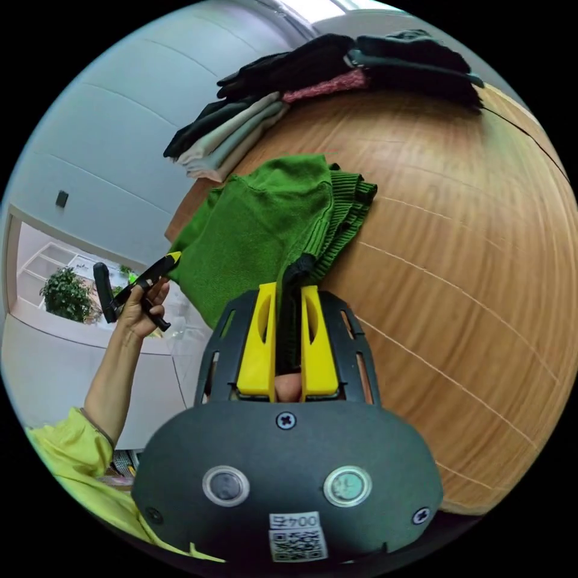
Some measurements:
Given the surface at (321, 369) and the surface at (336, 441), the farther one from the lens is the surface at (321, 369).
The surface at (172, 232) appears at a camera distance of 48 centimetres.
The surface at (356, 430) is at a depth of 4 centimetres.
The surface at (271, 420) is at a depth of 4 centimetres.
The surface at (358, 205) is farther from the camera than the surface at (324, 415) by 11 centimetres.
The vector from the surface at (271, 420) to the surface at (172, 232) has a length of 65 centimetres.
